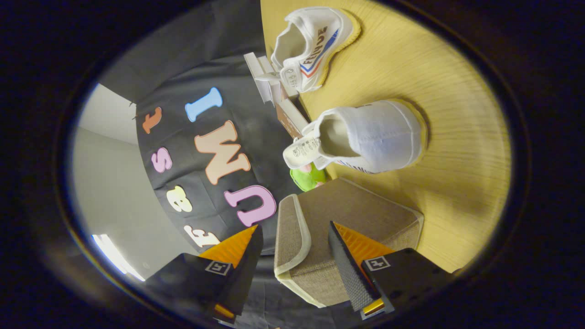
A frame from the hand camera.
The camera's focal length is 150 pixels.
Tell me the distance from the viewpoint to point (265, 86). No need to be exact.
46 cm
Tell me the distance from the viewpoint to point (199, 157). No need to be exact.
89 cm
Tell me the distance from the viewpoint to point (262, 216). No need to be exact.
100 cm
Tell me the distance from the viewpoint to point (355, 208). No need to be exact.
20 cm
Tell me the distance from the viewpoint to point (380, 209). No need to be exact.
18 cm
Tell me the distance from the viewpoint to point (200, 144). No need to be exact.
87 cm
